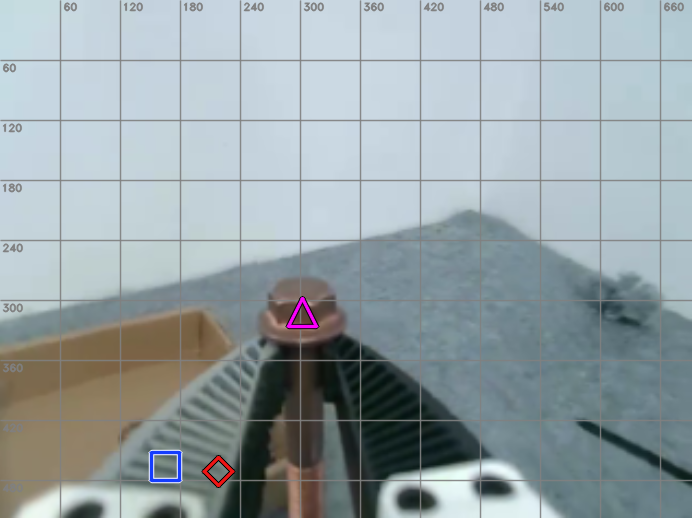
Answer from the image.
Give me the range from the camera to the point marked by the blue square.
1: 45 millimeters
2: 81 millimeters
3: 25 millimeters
2

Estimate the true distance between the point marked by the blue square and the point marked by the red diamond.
9 millimeters

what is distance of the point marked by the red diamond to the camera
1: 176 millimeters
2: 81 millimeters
2

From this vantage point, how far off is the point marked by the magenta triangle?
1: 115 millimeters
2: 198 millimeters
1

